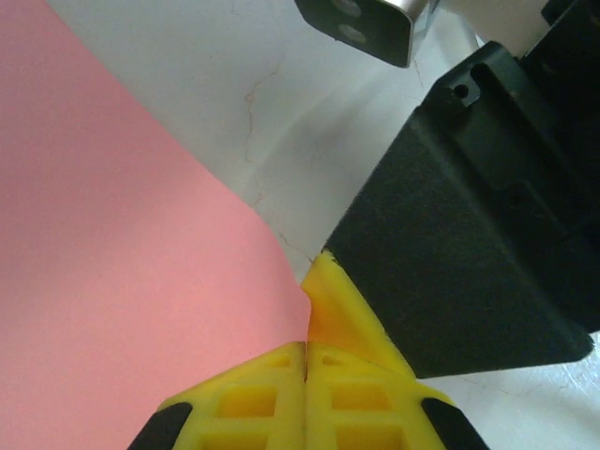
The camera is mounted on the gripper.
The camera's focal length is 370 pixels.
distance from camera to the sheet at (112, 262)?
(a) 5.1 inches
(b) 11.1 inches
(a) 5.1 inches
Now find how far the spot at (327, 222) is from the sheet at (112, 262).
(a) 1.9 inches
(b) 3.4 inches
(b) 3.4 inches
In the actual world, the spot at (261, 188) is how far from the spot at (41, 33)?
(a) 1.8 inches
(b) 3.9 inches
(b) 3.9 inches
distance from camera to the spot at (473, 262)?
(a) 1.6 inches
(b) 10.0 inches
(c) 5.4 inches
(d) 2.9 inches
(d) 2.9 inches
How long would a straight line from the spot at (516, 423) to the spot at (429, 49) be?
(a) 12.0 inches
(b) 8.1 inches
(b) 8.1 inches
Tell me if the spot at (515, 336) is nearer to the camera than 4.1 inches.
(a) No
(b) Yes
(b) Yes
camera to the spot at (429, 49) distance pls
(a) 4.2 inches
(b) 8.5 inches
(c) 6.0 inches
(b) 8.5 inches
